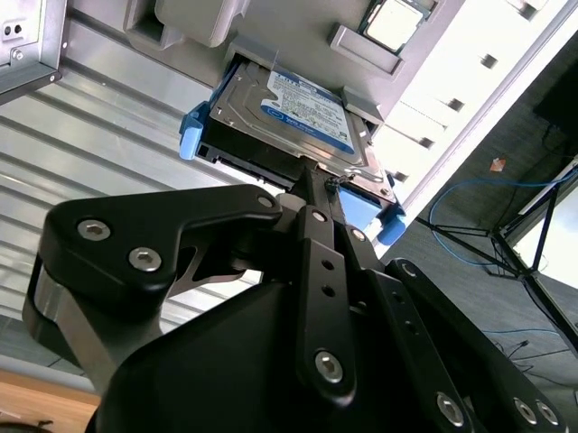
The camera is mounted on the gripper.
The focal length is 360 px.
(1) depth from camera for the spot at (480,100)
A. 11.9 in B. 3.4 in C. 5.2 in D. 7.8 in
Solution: A
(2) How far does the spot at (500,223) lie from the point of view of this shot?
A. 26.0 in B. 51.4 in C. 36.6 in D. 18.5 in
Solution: B
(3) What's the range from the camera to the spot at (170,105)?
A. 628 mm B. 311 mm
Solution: B
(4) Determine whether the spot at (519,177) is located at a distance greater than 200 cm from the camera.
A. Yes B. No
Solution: B
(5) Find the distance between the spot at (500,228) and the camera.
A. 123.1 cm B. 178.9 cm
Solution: A
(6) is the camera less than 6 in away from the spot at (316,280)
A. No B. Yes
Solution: B
